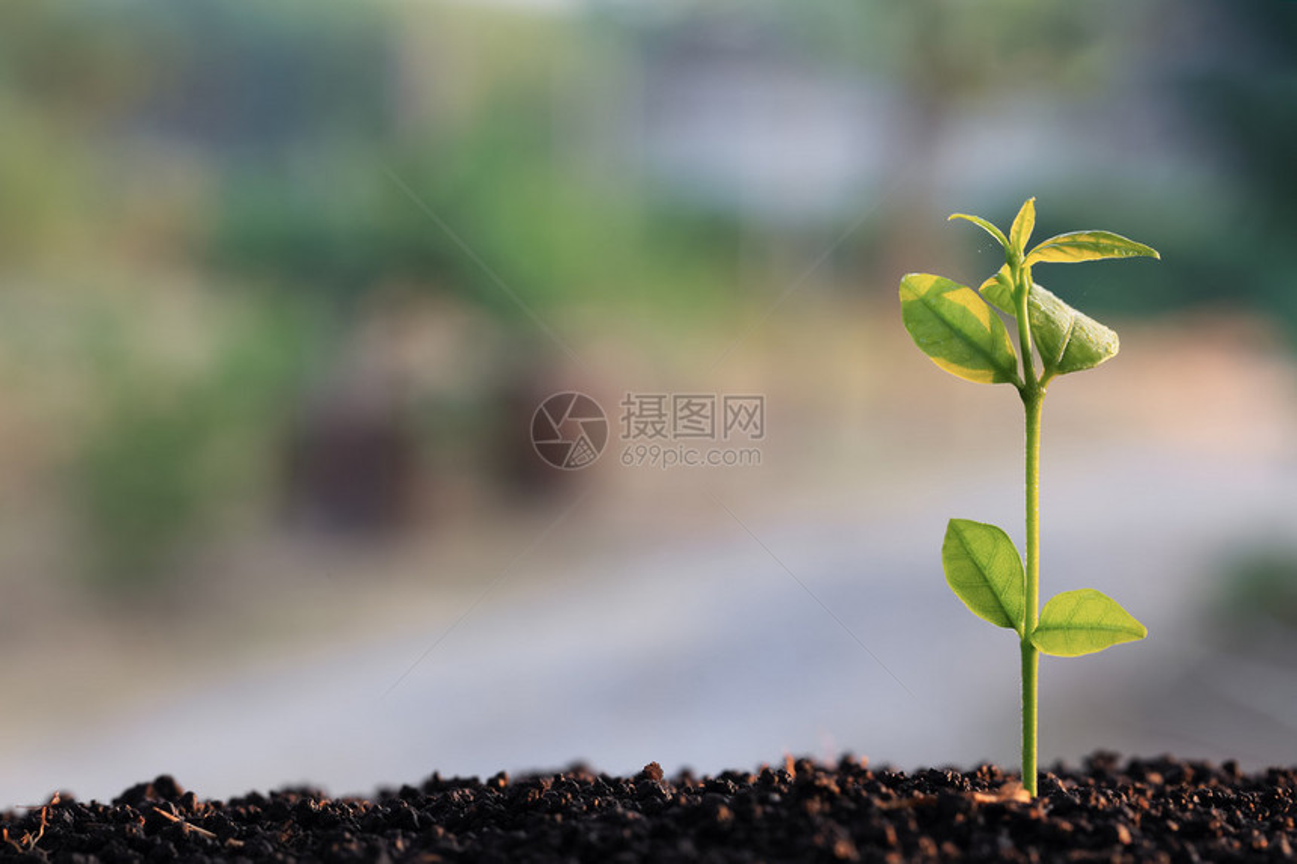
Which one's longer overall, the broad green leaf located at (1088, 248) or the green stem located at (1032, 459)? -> The green stem
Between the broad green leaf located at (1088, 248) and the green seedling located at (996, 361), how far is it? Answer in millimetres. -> Around 29 millimetres
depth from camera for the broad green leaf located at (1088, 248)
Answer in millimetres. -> Around 302 millimetres
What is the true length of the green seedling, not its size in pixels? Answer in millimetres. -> Around 117 millimetres
